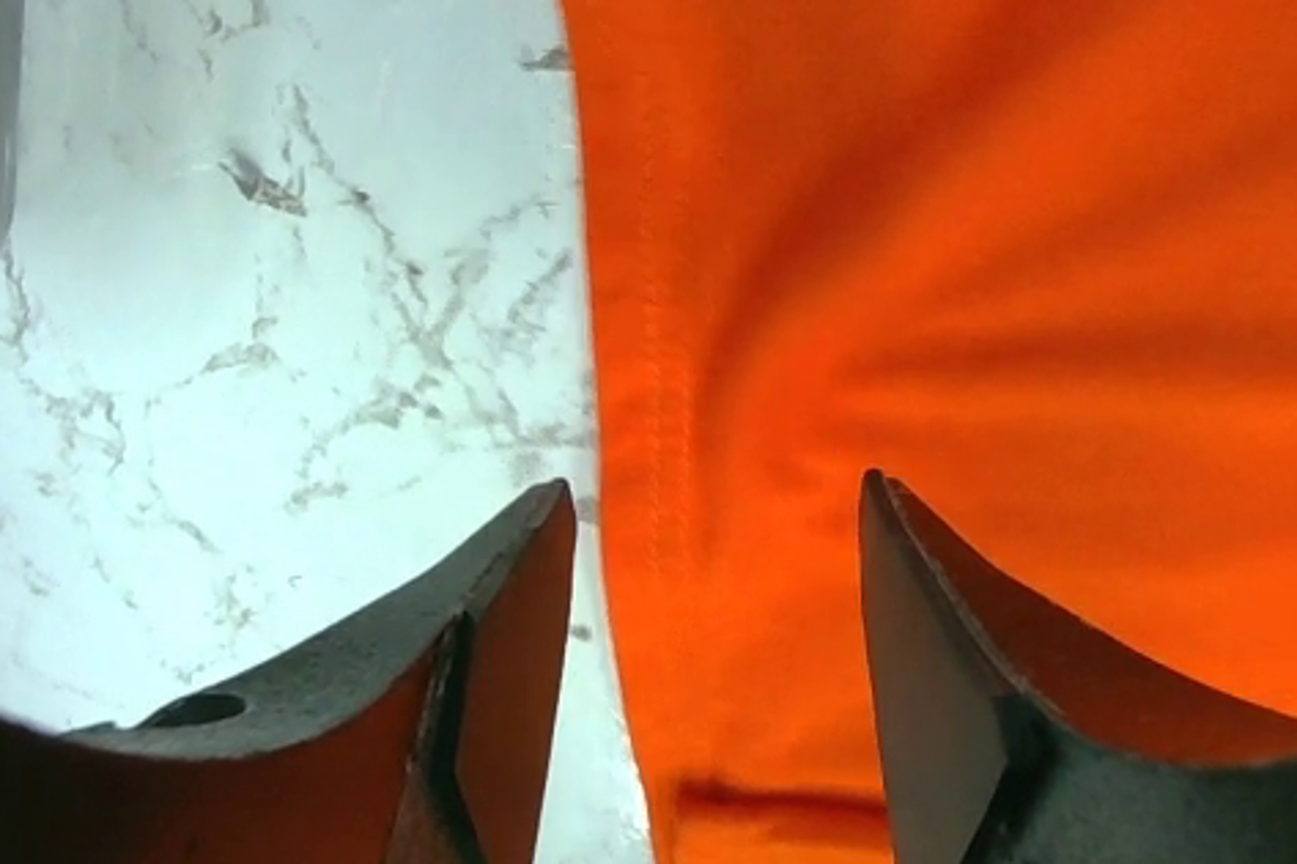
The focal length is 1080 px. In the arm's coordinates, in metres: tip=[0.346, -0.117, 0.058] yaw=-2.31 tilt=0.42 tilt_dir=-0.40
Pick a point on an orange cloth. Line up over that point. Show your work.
Orange cloth: at (1087, 163)
Where the gripper would land: (753, 350)
Error right in the picture: about 0.052 m
Error up in the picture: about 0.037 m
Picture right, in the arm's axes = (cos(yaw), sin(yaw)) = (cos(-2.31), sin(-2.31)) = (-0.674, -0.739)
Picture up, in the arm's axes = (-sin(yaw), cos(yaw)) = (0.739, -0.674)
Move = error right * picture right + error up * picture up = 0.052 * (-0.674, -0.739) + 0.037 * (0.739, -0.674) = (-0.008, -0.063) m
Goal = tip + move = (0.346, -0.117) + (-0.008, -0.063) = (0.338, -0.180) m
Length of the move = sqrt((-0.008)^2 + (-0.063)^2) = 0.064 m
Lined up already (within 0.02 m)? 0.064 >= 0.02, so no
